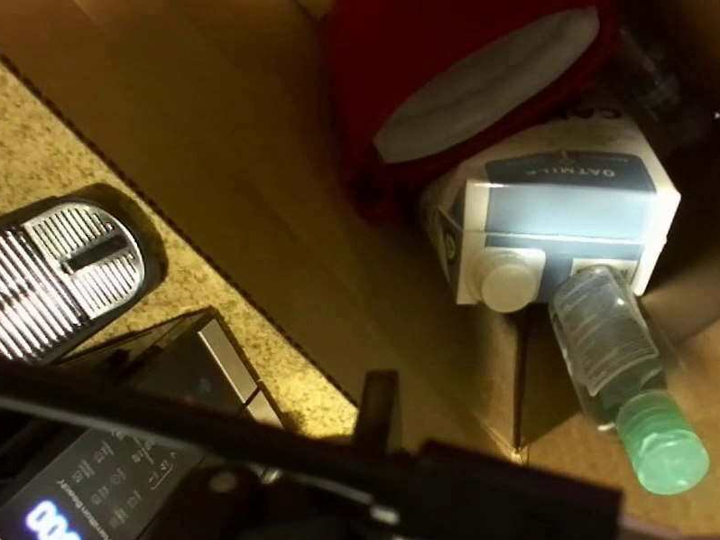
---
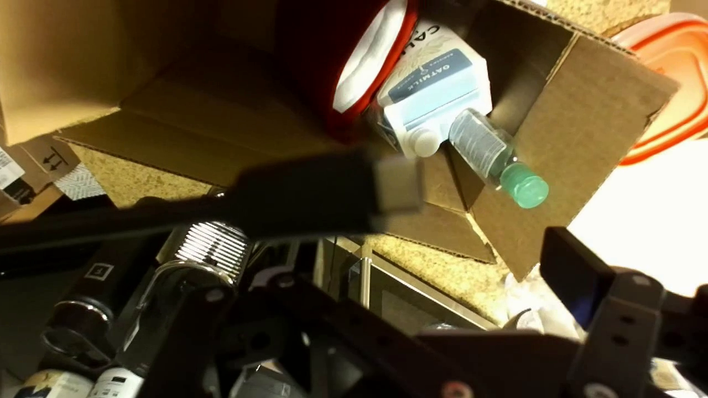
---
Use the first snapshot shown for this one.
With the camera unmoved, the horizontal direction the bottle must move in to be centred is left.
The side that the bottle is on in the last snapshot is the right.
